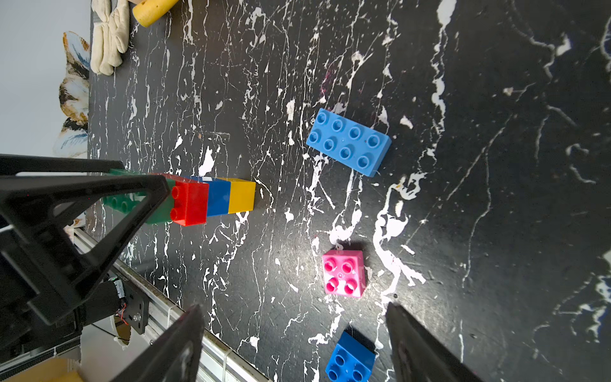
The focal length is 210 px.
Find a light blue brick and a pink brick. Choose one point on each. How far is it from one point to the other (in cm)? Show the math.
Light blue brick: at (353, 144), depth: about 17.2 cm
Pink brick: at (342, 263), depth: about 17.6 cm
Offset in the image plane: about 9.1 cm
Depth offset = 17.6 - 17.2 = 0.4 cm
Total distance = sqrt(offset in the image plane^2 + depth offset^2) = sqrt(9.1^2 + 0.4^2) = 9.1 cm
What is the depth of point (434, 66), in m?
0.16
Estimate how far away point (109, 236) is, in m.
0.13
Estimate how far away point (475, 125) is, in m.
0.15
